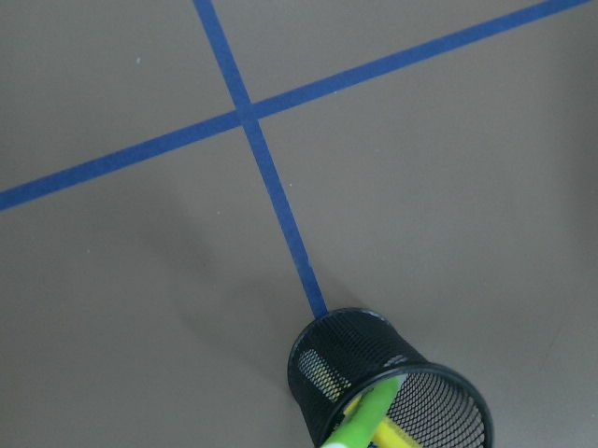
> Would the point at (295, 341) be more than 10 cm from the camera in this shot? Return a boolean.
True
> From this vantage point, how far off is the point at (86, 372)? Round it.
26 cm
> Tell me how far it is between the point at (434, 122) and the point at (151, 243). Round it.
20 cm
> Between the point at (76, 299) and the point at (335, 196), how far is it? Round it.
17 cm
